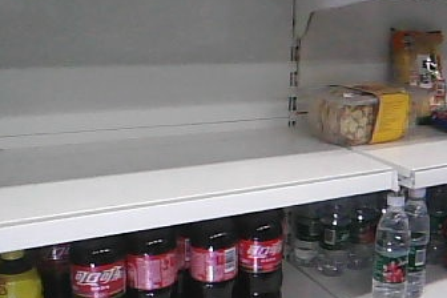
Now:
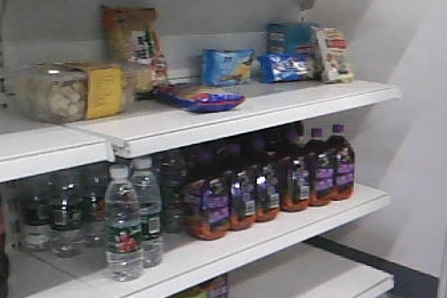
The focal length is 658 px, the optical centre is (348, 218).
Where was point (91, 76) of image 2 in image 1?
[381, 101]
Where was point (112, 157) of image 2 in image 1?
[396, 187]
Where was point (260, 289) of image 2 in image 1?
out of view
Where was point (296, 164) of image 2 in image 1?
out of view
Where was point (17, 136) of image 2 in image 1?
[309, 157]
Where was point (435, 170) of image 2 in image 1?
out of view
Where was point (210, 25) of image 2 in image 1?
out of view
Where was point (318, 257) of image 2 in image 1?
out of view
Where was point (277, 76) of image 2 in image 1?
out of view
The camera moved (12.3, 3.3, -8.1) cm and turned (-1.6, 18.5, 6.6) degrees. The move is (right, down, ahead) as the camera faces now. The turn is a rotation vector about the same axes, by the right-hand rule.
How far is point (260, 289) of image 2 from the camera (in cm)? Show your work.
Match in image 1: out of view, so can't triangulate
Depth ≈ 179.8 cm
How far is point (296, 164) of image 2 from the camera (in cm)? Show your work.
Match in image 1: out of view, so can't triangulate
Depth ≈ 161.4 cm
